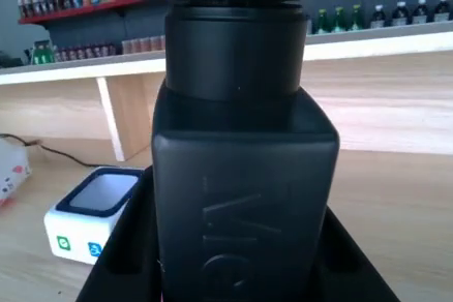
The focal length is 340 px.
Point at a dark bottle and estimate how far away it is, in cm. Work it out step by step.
Position in the image: (245, 146)
Edge pixels: (154, 179), (330, 179)
Size in the image = 330 - 154 = 176 px
Physical size ≈ 3.5 cm
Depth = focal length · physical size / size in the image = 340 · 3.5 / 176 = 6.8 cm
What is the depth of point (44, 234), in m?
0.454
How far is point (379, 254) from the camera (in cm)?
33.8
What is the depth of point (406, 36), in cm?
35.7
